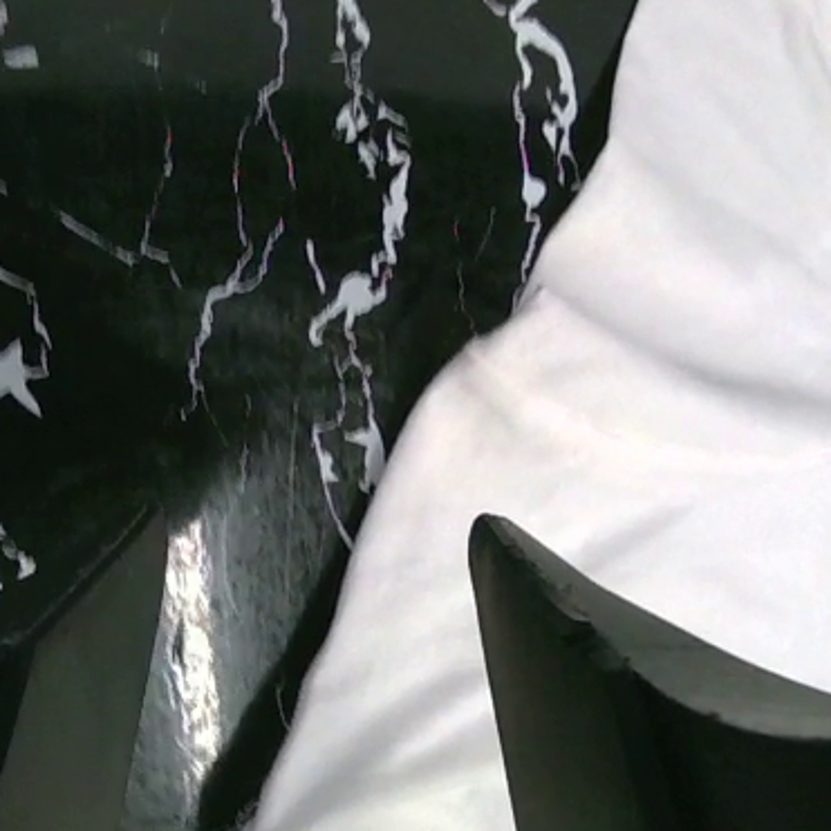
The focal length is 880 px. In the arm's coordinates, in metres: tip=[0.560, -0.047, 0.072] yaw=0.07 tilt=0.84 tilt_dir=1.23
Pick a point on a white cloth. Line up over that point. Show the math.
White cloth: at (755, 402)
Spot straight below the gripper: (219, 479)
Offset right in the image ≈ 0.161 m
Offset up in the image ≈ 0.015 m
Image right, in the arm's axes = (cos(yaw), sin(yaw)) = (cos(0.07), sin(0.07)) = (0.998, 0.070)
Image up, in the arm's axes = (-sin(yaw), cos(yaw)) = (-0.070, 0.998)
Move = offset right · image right + offset up · image up = 0.161 · (0.998, 0.070) + 0.015 · (-0.070, 0.998) = (0.160, 0.026) m
Target = tip + move = (0.560, -0.047) + (0.160, 0.026) = (0.720, -0.021) m
Distance to move = √(0.160² + 0.026²) = 0.162 m
Lined up to begin with (within 0.02 m)? 0.162 ≥ 0.02, so no
